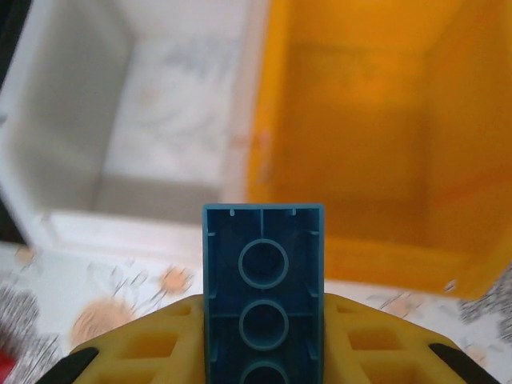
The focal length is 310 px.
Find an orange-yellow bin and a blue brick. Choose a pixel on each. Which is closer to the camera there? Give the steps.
Orange-yellow bin: at (382, 124), depth ≈ 21.3 cm
Blue brick: at (262, 248), depth ≈ 8.3 cm
Depths: 8.3 < 21.3
Closer to the camera: blue brick
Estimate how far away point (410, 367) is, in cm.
5.8
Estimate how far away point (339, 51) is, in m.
0.23
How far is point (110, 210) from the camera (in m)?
0.21
